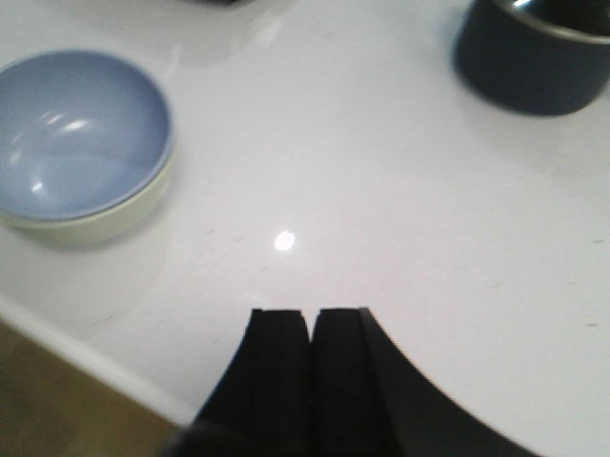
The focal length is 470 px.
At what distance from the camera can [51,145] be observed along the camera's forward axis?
1.176 feet

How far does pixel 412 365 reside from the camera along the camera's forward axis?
0.090 metres

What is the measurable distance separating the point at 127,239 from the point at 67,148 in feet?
0.288

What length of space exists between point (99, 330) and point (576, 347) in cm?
32.3

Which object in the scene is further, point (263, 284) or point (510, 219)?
point (510, 219)

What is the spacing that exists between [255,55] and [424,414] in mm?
470

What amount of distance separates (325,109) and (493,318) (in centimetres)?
24.0

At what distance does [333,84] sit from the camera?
47.8 centimetres

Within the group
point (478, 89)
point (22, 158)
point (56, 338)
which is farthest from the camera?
point (478, 89)

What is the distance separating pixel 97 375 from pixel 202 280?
8.7 cm

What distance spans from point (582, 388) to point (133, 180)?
34.3 centimetres

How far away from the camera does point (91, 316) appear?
1.027 feet

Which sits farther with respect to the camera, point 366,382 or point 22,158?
point 22,158

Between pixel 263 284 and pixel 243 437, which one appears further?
pixel 263 284

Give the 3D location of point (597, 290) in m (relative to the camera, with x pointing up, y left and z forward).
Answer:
(-0.055, -0.223, 0.357)

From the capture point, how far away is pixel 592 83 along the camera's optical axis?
0.449 m

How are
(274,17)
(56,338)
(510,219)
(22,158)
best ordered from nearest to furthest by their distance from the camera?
1. (56,338)
2. (22,158)
3. (510,219)
4. (274,17)

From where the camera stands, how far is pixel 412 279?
35.0 centimetres

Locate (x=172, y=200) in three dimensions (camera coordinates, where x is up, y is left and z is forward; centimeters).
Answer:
(1.4, 10.3, 37.3)

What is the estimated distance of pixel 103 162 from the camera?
365mm

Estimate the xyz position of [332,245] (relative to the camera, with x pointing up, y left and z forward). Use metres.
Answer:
(-0.021, -0.023, 0.362)

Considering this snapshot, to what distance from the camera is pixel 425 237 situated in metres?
0.374

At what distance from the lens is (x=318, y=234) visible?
1.203 feet
